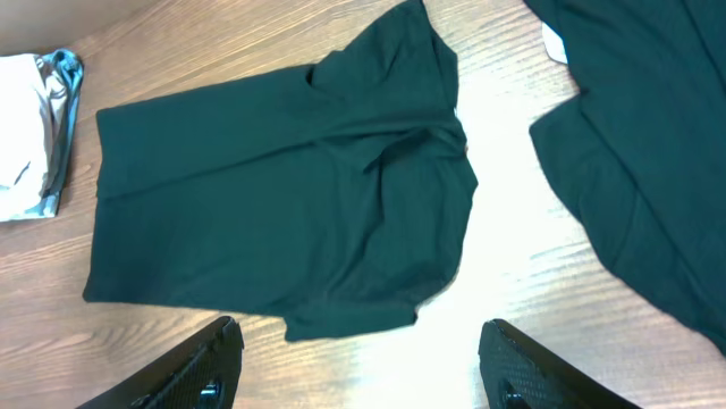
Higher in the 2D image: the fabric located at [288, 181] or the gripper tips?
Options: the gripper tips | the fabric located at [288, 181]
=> the fabric located at [288, 181]
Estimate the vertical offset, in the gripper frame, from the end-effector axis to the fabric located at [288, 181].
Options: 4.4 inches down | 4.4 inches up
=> 4.4 inches down
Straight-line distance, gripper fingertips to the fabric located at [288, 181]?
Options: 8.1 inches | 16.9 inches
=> 16.9 inches
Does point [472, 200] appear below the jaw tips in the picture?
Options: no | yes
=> no
